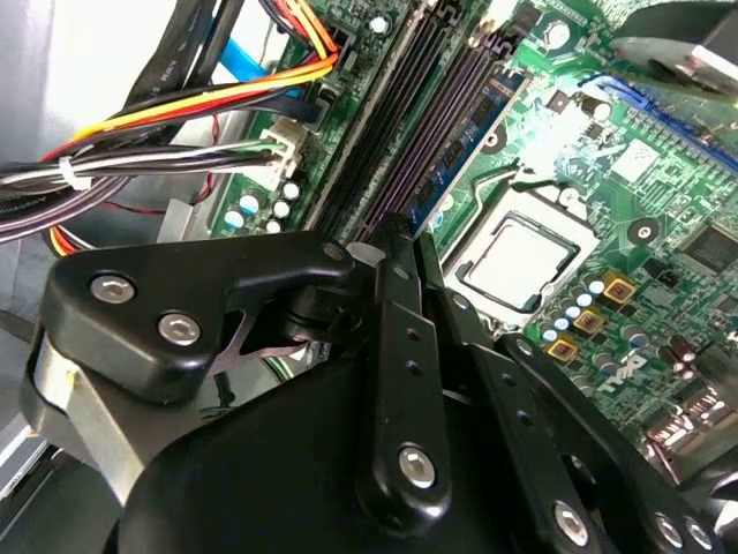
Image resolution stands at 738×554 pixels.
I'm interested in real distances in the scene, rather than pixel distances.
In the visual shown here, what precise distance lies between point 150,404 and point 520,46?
153 mm

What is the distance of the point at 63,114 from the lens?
192mm

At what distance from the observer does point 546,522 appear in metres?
0.064

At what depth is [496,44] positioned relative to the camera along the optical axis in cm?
14.2

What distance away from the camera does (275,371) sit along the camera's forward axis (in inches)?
9.03

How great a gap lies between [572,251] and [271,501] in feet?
0.534

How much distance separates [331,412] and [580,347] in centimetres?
17.4

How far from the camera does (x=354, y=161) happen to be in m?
0.170

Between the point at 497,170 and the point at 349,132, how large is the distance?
0.058m

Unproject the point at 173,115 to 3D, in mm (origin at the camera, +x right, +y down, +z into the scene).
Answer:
(-52, -42, 122)

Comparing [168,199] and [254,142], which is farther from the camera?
[168,199]

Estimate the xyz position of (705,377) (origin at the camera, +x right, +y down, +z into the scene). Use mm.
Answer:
(160, 50, 214)

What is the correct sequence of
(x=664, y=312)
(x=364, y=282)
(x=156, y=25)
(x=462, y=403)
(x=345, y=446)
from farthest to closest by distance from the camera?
(x=664, y=312) > (x=156, y=25) > (x=364, y=282) > (x=462, y=403) > (x=345, y=446)

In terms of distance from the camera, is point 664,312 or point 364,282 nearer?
point 364,282

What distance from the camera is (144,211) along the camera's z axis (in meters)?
0.206

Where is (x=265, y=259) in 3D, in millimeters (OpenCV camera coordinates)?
(-23, -3, 102)

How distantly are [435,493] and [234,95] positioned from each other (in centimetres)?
10.8

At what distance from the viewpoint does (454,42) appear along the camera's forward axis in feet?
0.485

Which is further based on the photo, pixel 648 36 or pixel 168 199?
pixel 168 199

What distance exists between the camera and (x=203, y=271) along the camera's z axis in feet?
0.290

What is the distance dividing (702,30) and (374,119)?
0.095 m

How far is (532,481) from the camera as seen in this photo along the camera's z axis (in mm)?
70

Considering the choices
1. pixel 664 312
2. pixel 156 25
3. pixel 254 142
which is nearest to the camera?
pixel 254 142
